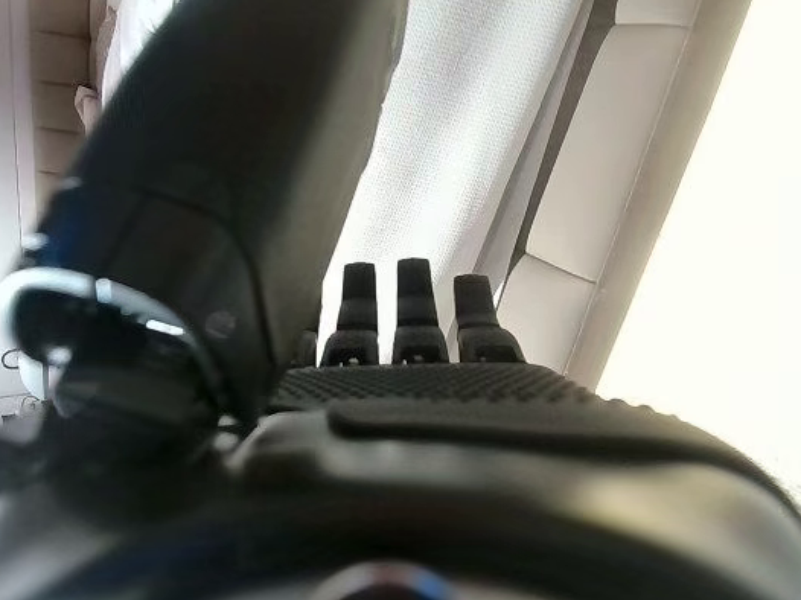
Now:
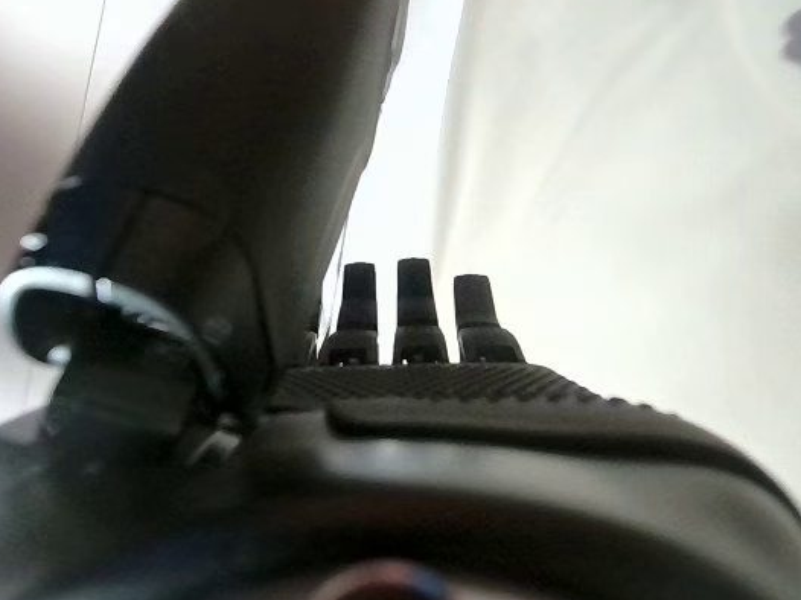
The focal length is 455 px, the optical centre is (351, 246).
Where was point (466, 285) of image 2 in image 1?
on the gripper
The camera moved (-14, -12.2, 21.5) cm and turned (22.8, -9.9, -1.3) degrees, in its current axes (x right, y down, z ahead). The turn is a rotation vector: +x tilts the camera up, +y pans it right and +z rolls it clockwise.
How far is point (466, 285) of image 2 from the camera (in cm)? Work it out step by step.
In image 1: it moves with the camera, so can't triangulate
Depth ≈ 14.1 cm
